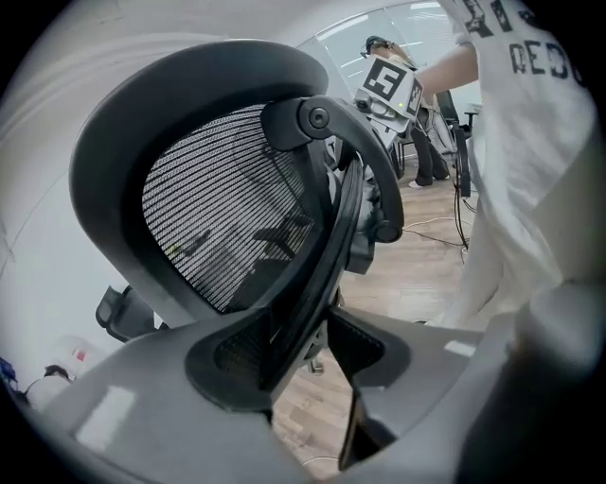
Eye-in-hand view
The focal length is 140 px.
Depth of the spot at 433,255 from the viewer?
approximately 845 mm
Depth of the spot at 388,263 from the viewer?
approximately 1029 mm
Depth of the spot at 378,250 from the viewer?
approximately 1167 mm
Depth of the spot at 404,290 from the viewer?
approximately 827 mm
Depth of the spot at 433,237 from the viewer?
approximately 923 mm
Depth of the spot at 412,236 from the viewer?
approximately 1046 mm
What's the depth of the spot at 364,281 in this frame?
approximately 1053 mm
If I drew a straight line from the spot at 378,250 to the spot at 404,290, how long would it be?
approximately 431 mm
